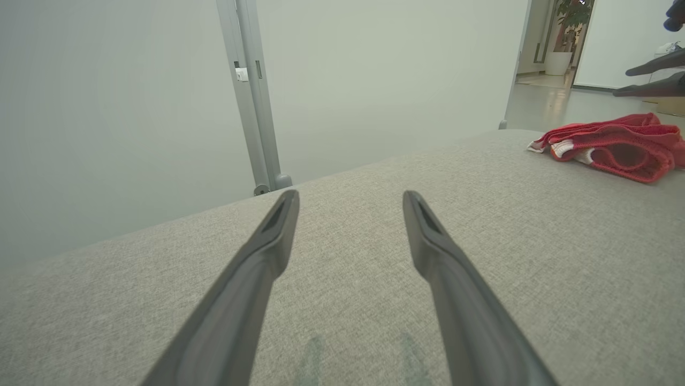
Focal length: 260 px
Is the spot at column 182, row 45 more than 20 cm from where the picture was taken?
Yes
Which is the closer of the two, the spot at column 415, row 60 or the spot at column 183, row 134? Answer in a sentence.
Comparing the spot at column 415, row 60 with the spot at column 183, row 134, the nearer to the camera is the spot at column 183, row 134.
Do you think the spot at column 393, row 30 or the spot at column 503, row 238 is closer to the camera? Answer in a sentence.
Between the spot at column 393, row 30 and the spot at column 503, row 238, the one more in the foreground is the spot at column 503, row 238.
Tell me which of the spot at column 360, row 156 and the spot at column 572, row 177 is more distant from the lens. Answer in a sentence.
Measured from the camera, the farther of the spot at column 360, row 156 and the spot at column 572, row 177 is the spot at column 360, row 156.
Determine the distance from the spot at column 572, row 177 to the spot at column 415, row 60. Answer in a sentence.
The Euclidean distance from the spot at column 572, row 177 to the spot at column 415, row 60 measures 57.4 cm.
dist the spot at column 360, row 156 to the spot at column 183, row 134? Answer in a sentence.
A straight line from the spot at column 360, row 156 to the spot at column 183, row 134 would be 45.4 cm long.
